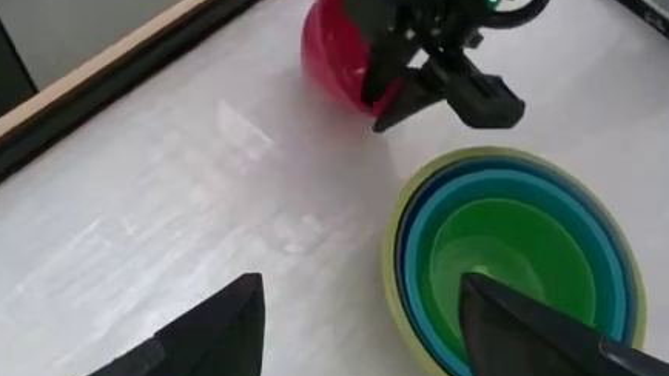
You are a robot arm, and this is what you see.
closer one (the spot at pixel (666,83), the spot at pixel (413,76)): spot at pixel (413,76)
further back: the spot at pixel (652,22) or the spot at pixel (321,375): spot at pixel (652,22)
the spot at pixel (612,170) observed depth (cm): 51.0
